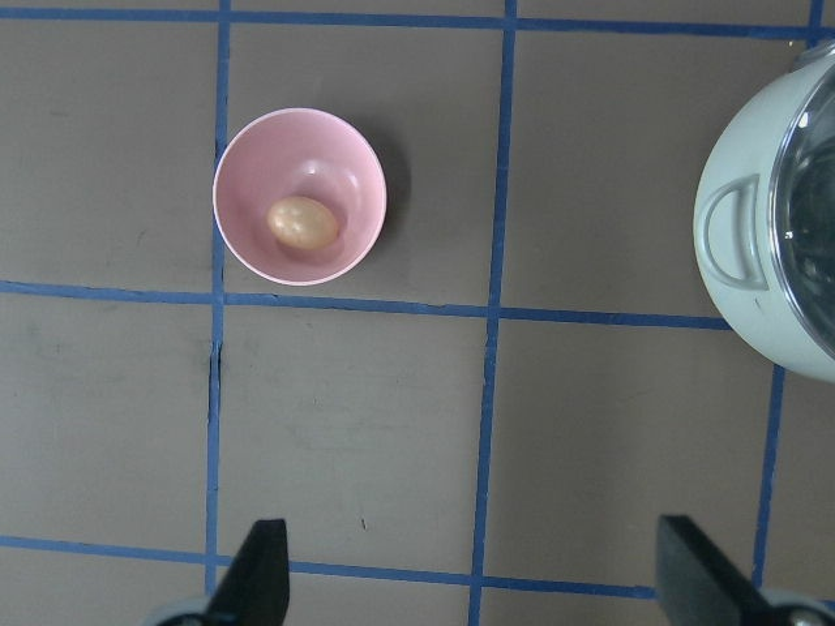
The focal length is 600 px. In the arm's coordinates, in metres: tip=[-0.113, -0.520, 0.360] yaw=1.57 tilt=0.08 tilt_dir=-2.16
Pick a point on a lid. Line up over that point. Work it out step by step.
Lid: at (789, 181)
Where the gripper would land: (463, 355)
Offset right in the picture: about 0.200 m
Offset up in the picture: about 0.124 m
Picture right, in the arm's axes = (cos(yaw), sin(yaw)) = (cos(1.57), sin(1.57)) = (0.001, 1.000)
Picture up, in the arm's axes = (-sin(yaw), cos(yaw)) = (-1.000, 0.001)
Move = offset right * picture right + offset up * picture up = 0.200 * (0.001, 1.000) + 0.124 * (-1.000, 0.001) = (-0.124, 0.200) m
Goal = tip + move = (-0.113, -0.520) + (-0.124, 0.200) = (-0.237, -0.320) m
Distance to move = sqrt((-0.124)^2 + 0.200^2) = 0.235 m
Already lined up (within 0.02 m)? 0.235 >= 0.02, so no
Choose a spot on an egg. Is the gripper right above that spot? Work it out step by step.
Egg: at (300, 221)
Where the gripper would land: (463, 355)
Offset right in the picture: about -0.129 m
Offset up in the picture: about 0.113 m
Picture right, in the arm's axes = (cos(yaw), sin(yaw)) = (cos(1.57), sin(1.57)) = (0.001, 1.000)
Picture up, in the arm's axes = (-sin(yaw), cos(yaw)) = (-1.000, 0.001)
Move = offset right * picture right + offset up * picture up = -0.129 * (0.001, 1.000) + 0.113 * (-1.000, 0.001) = (-0.113, -0.129) m
Goal = tip + move = (-0.113, -0.520) + (-0.113, -0.129) = (-0.226, -0.649) m
Distance to move = sqrt((-0.113)^2 + (-0.129)^2) = 0.171 m
Lined up (within 0.02 m)? 0.171 >= 0.02, so no
